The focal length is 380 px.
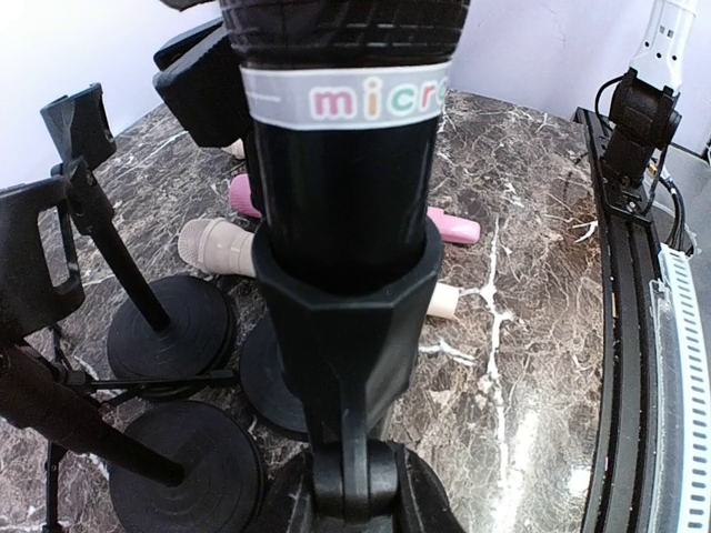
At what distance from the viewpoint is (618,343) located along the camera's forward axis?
268 mm

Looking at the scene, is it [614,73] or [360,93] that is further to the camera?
[614,73]

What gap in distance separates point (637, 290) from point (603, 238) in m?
0.072

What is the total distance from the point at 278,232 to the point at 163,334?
0.776 feet

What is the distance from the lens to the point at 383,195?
6.1 cm

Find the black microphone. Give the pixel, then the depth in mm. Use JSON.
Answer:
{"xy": [346, 167], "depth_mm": 56}

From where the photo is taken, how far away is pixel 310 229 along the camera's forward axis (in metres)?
0.065

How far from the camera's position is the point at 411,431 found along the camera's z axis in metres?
0.234

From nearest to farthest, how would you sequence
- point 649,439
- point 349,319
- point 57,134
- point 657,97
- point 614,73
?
point 349,319, point 57,134, point 649,439, point 657,97, point 614,73

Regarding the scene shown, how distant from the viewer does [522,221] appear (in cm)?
36.2

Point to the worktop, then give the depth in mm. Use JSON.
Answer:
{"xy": [522, 334], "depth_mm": 278}

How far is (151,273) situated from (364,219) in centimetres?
32.7

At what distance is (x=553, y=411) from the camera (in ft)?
0.767

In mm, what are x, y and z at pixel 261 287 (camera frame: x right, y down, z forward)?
(-17, 4, 76)

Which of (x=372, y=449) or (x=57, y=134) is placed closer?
(x=372, y=449)

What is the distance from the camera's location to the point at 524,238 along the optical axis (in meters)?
0.346

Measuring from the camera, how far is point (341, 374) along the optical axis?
3.15 inches

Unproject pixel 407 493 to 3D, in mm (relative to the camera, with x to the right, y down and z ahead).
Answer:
(12, 45, 66)

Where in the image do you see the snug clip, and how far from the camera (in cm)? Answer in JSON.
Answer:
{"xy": [346, 305], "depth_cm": 6.9}

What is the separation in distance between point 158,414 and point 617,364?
356mm
